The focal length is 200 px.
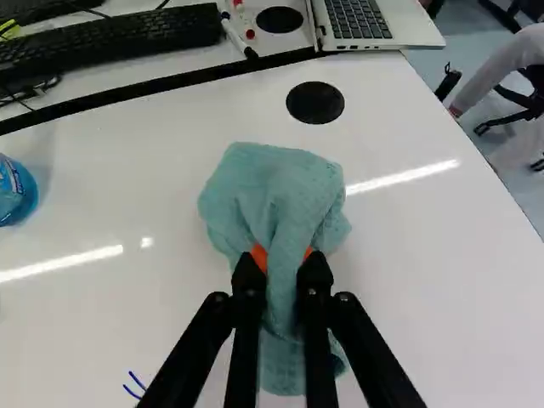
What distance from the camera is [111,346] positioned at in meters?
0.200

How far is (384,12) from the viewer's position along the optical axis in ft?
1.231

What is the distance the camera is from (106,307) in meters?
0.214

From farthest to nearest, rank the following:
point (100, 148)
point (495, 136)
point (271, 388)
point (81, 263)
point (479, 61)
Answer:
point (479, 61), point (495, 136), point (100, 148), point (81, 263), point (271, 388)

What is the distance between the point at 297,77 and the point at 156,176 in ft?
0.890

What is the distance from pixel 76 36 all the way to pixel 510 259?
72.7 cm

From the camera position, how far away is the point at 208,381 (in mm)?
191

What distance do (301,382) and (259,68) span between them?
0.424 m

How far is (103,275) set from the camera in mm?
225

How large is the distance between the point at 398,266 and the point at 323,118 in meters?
0.226

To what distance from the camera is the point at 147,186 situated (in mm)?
267

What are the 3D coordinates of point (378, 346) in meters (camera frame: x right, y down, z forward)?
(0.047, 0.064, 0.096)

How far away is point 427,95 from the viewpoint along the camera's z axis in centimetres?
32.0

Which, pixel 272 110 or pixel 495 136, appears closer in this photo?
pixel 272 110

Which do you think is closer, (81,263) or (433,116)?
(81,263)

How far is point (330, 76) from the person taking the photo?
338mm

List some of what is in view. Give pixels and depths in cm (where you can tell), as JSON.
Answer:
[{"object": "tabletop", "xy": [442, 256], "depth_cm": 23.2}, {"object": "bunched green towel", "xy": [272, 191]}, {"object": "laptop", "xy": [365, 24], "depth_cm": 35.9}, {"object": "keyboard", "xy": [111, 41], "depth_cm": 32.7}]

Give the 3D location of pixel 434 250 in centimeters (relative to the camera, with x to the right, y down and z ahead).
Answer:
(18.1, 4.5, 23.5)
